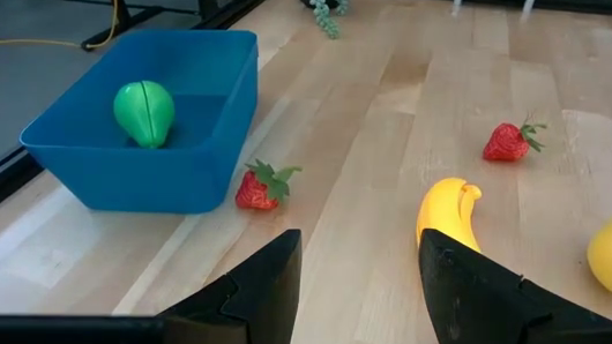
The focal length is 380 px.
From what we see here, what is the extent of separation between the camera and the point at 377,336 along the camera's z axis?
0.200 m

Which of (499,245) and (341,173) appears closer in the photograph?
(499,245)

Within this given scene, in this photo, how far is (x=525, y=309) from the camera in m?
0.059

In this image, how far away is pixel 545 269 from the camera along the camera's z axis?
228 millimetres

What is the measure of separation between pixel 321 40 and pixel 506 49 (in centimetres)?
24.1

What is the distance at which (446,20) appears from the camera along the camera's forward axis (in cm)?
54.6

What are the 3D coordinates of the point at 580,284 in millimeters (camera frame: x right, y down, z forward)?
(170, 70, 219)

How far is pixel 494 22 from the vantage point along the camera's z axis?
21.16 inches

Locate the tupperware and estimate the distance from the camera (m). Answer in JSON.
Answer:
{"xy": [173, 156], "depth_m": 0.233}

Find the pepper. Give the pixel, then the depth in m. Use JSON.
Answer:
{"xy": [144, 111], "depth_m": 0.318}

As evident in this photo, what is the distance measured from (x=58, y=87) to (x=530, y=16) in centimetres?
234.0

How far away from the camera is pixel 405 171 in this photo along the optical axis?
0.999 feet

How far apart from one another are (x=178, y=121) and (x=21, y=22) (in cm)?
334.6

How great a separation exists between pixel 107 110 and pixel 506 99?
382 millimetres

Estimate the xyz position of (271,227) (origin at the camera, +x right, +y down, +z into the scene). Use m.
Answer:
(-0.023, 0.039, 0.264)

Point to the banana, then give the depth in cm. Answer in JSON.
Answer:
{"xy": [447, 208], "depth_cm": 23.1}

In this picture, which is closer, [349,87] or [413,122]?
[413,122]

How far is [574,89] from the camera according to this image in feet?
1.289

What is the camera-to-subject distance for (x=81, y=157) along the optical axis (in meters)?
0.239

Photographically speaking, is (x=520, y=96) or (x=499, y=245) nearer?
(x=499, y=245)
